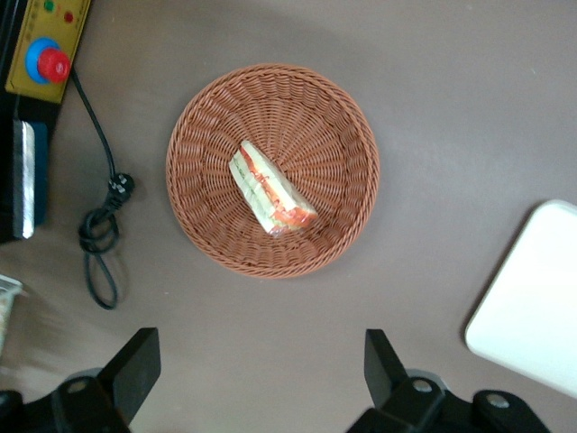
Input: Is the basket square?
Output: No, the basket is round.
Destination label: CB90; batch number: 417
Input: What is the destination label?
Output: It is CB90.
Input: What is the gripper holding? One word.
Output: Nothing
Input: From the viewpoint of this shot, is the spot at (x=532, y=308) under 40 inches away? Write 1 for yes and 0 for no.
Output: 1
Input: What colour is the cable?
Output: The cable is black.
Input: how much further back is the spot at pixel (x=70, y=284) compared to the red button at (x=45, y=63)
Report lengths in inches.
Output: 5.4 inches
